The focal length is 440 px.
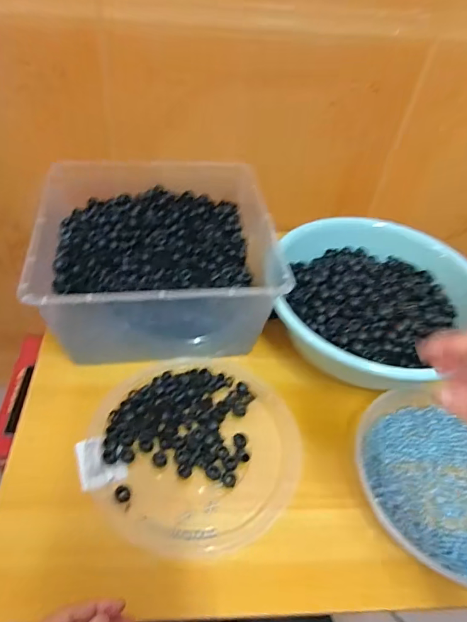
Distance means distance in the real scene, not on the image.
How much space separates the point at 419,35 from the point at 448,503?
0.594 meters

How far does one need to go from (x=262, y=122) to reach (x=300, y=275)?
24.1cm

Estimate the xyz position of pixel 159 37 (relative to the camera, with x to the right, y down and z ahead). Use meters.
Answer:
(-0.098, -0.359, 0.588)

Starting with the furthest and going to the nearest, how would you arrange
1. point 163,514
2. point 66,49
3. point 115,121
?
point 115,121, point 66,49, point 163,514

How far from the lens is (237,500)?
0.463 meters

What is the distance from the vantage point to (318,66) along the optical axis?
0.632 metres

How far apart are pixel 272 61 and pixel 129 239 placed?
31.8 cm

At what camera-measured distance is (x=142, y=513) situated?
0.443 m

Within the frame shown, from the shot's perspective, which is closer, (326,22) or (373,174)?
(326,22)

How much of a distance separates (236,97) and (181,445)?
1.616ft

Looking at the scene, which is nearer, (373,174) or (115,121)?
(115,121)

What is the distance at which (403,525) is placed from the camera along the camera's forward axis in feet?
1.491

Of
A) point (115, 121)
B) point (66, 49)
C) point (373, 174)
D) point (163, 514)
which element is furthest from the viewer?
point (373, 174)

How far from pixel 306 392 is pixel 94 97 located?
19.72 inches

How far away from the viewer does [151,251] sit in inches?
25.92

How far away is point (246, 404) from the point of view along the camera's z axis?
1.784ft

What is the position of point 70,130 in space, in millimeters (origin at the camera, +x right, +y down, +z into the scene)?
(-236, -261, 639)

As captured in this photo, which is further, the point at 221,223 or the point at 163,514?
the point at 221,223

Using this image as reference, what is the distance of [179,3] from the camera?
563mm

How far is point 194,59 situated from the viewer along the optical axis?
2.004 ft

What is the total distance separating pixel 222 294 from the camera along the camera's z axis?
0.484 meters

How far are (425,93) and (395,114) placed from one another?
1.84 inches

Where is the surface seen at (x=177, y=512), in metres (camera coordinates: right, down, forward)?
(-0.059, 0.209, 0.446)
